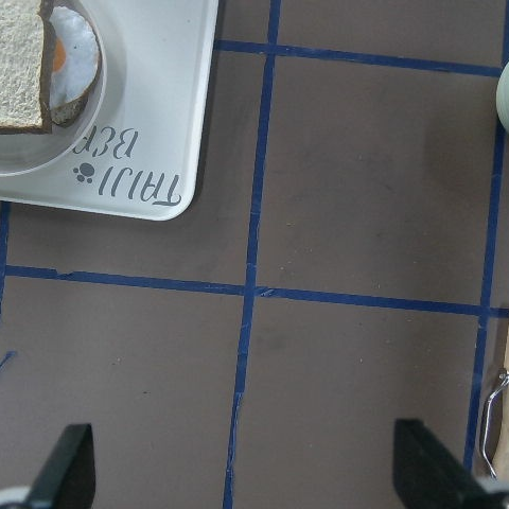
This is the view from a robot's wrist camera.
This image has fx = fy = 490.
Query: what's the forward distance to the plate near x=0, y=154 from the fingertips along the gripper's pointing direction
A) 195 millimetres
B) 336 millimetres
Result: B
Query: left or right of the jaws: the plate near x=0, y=154
A) right
B) left
Result: B
Query: Vertically, in the tool's frame, how far is it from the tool tip's line to the plate near x=0, y=154?
A) up 119 millimetres
B) down 119 millimetres
Result: A
